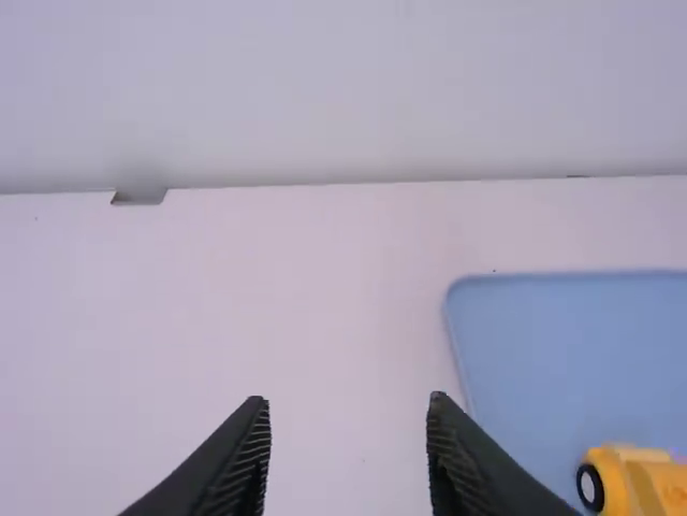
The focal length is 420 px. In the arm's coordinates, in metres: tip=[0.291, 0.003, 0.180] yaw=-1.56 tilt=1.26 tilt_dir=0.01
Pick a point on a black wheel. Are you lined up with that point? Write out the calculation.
Black wheel: at (589, 488)
Spot straight below the gripper: below the image
Error right in the image ≈ 0.157 m
Error up in the image ≈ 0.050 m
Image right, in the arm's axes = (cos(yaw), sin(yaw)) = (cos(-1.56), sin(-1.56)) = (0.011, -1.000)
Image up, in the arm's axes = (-sin(yaw), cos(yaw)) = (1.000, 0.011)
Move = error right × image right + error up × image up = 0.157 × (0.011, -1.000) + 0.050 × (1.000, 0.011) = (0.052, -0.156) m
New position = tip + move = (0.291, 0.003) + (0.052, -0.156) = (0.343, -0.153) m
Length of the move = √(0.052² + (-0.156)²) = 0.164 m
Lined up (within 0.02 m)? 0.164 ≥ 0.02, so no
